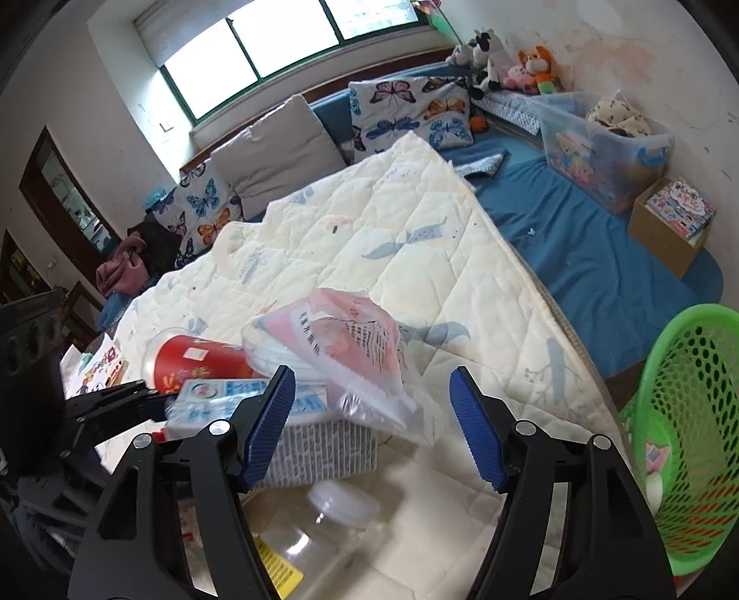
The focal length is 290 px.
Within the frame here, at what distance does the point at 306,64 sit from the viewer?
1.461m

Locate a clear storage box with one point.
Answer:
[601,148]

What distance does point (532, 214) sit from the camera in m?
0.659

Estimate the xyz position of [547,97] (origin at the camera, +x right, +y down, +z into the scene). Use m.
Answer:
(0.572, -0.654, 0.620)

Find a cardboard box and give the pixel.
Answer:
(670, 226)

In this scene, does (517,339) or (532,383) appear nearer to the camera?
(532,383)

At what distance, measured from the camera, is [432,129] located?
1085 millimetres

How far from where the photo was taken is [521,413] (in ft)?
0.484

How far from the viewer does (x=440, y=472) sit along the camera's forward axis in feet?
0.475

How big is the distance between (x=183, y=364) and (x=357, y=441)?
0.151 meters

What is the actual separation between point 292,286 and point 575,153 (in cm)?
84.5

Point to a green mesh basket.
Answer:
[684, 416]

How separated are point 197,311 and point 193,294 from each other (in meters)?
0.056

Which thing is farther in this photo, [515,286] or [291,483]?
[515,286]

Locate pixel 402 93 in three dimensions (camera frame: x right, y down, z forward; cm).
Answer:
(14.4, -96.4, 108.0)

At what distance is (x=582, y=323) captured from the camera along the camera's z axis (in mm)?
450

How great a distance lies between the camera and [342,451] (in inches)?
4.91

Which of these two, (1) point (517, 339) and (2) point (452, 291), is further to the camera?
(2) point (452, 291)

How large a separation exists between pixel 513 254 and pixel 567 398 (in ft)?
0.444

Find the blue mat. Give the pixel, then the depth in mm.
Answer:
(578, 259), 528 mm

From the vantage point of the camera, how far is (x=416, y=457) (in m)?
0.156
